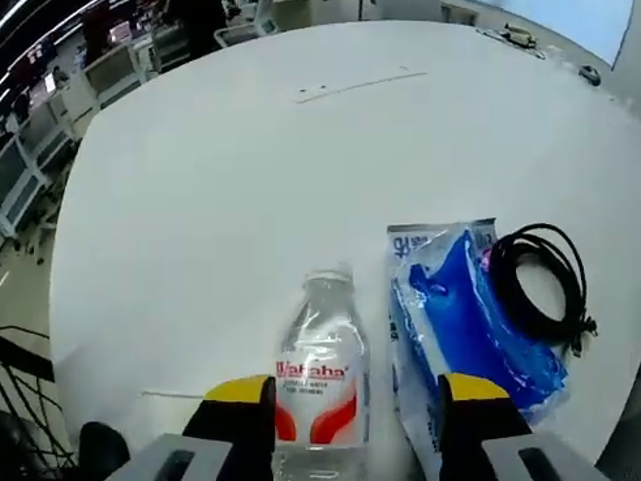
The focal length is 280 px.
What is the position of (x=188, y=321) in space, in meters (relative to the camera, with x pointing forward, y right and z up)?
(0.197, -0.108, -0.062)

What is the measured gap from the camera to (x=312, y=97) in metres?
0.391

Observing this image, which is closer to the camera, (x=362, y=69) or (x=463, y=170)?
(x=463, y=170)

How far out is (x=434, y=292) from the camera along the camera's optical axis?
163 millimetres

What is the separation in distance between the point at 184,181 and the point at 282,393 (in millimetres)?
272

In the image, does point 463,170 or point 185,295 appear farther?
point 463,170

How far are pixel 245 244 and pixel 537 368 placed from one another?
0.784 ft

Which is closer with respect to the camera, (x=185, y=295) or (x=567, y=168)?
(x=185, y=295)

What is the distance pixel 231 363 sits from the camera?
17.6cm

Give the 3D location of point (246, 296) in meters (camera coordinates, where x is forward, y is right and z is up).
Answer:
(0.207, -0.058, -0.043)

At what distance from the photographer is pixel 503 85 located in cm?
45.4

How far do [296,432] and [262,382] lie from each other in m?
0.034

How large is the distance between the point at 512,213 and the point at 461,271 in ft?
0.463

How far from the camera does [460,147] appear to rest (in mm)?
300

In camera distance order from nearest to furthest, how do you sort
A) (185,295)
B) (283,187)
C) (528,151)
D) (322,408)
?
(322,408) < (185,295) < (283,187) < (528,151)

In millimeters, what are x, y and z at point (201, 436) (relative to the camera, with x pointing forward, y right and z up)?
(63, -39, -58)

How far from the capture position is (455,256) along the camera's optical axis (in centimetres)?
16.6

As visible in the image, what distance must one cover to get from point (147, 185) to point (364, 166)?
0.274m

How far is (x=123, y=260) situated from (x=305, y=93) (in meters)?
0.353

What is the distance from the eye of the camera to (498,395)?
0.070 metres

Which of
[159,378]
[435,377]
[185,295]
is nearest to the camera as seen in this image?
[435,377]

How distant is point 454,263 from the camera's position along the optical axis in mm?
165

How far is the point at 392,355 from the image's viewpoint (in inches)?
6.15
